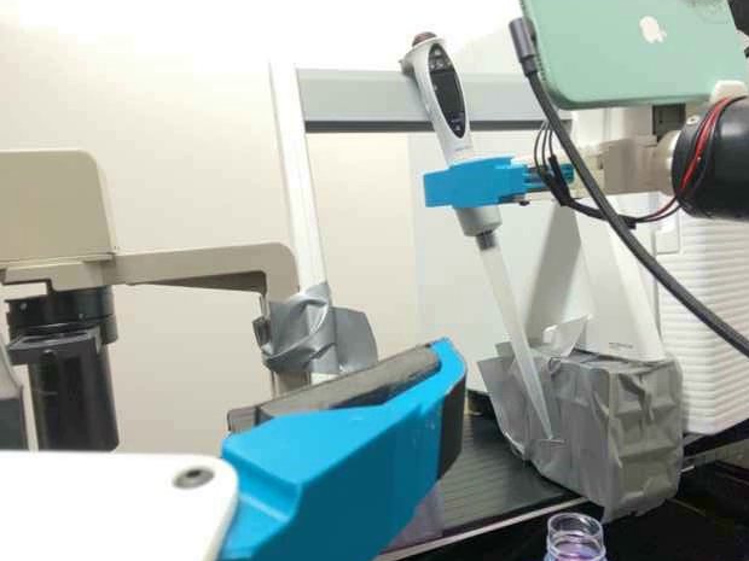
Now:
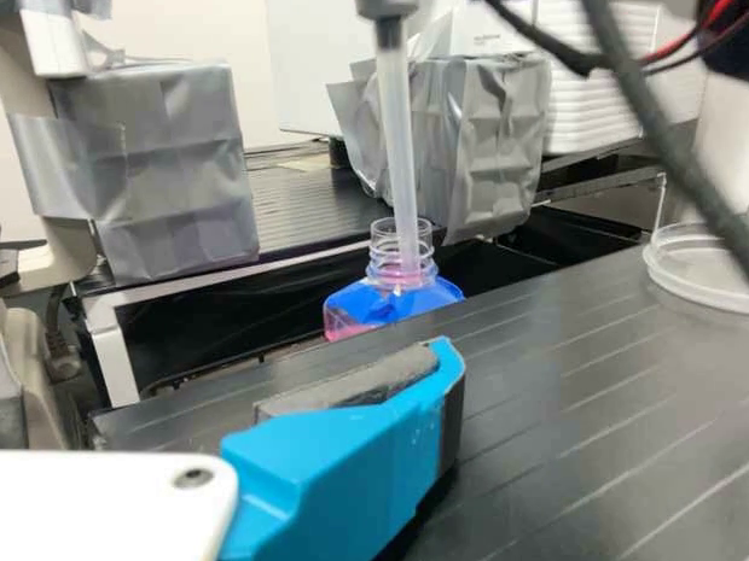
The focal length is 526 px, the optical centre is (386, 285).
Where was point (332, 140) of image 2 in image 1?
[472, 392]
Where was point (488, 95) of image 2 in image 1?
[629, 394]
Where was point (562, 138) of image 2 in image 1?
[699, 419]
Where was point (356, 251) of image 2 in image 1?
[518, 523]
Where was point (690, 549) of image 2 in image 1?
out of view
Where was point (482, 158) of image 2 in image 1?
[629, 445]
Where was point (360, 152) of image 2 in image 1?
[507, 416]
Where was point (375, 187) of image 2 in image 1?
[523, 451]
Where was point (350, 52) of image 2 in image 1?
[492, 329]
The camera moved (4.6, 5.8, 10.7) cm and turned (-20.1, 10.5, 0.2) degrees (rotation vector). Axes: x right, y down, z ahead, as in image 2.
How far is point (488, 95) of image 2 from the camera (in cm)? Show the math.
Match in image 1: (629, 394)
Lens distortion: small
With the camera's turn undone = (629, 394) rotated by (20.1, -10.5, -0.2) degrees = (518, 205)
Disparity in y = 205 - 95 = 110 px
Pixels from centre = 205 - 285 = -80 px
Depth = (focal length · move down - pixels from centre · move ahead) / disparity = (526 · 5.8 - (-80) · 10.7) / 110 = (3050.8 - (-856)) / 110 = 3906.8 / 110 = 35.5 cm
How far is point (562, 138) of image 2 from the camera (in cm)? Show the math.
Match in image 1: (699, 419)
Lens distortion: small
With the camera's turn undone = (699, 419) rotated by (20.1, -10.5, -0.2) degrees = (574, 227)
Disparity in y = 227 - 138 = 89 px
Pixels from centre = 227 - 285 = -58 px
Depth = (focal length · move down - pixels from centre · move ahead) / disparity = (526 · 5.8 - (-58) · 10.7) / 89 = (3050.8 - (-620.6)) / 89 = 3671.4 / 89 = 41.3 cm
